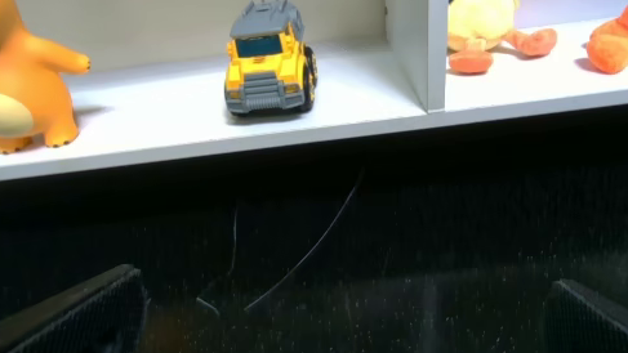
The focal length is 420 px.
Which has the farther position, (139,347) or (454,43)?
(454,43)

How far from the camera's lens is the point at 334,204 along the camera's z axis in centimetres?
37.0

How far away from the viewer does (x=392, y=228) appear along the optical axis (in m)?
0.334

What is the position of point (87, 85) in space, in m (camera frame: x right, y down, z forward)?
(-0.234, -0.094, 0.432)

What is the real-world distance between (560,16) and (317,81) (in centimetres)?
25.9

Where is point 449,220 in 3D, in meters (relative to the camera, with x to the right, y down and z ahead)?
(0.108, 0.035, 0.332)

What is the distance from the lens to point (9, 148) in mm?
312

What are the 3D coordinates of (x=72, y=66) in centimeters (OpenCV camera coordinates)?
(-18.2, -8.3, 31.6)

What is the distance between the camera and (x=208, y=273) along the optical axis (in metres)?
0.322

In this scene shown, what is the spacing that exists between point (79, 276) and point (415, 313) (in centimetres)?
26.6

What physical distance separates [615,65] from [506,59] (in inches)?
2.97

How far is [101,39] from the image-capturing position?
0.449m

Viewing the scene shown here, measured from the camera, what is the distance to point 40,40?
301 mm

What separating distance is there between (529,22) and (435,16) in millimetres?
211

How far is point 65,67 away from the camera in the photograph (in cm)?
31.3

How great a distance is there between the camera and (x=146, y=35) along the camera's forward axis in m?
0.447

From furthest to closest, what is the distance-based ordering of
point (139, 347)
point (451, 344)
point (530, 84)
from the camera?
point (530, 84), point (139, 347), point (451, 344)

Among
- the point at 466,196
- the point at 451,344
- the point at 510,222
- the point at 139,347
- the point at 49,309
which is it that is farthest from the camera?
the point at 466,196

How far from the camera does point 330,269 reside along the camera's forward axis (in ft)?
1.006

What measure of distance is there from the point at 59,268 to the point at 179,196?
0.117m

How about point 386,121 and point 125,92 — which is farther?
point 125,92

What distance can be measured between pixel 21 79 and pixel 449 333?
0.328 meters

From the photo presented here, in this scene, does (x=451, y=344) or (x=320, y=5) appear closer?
(x=451, y=344)
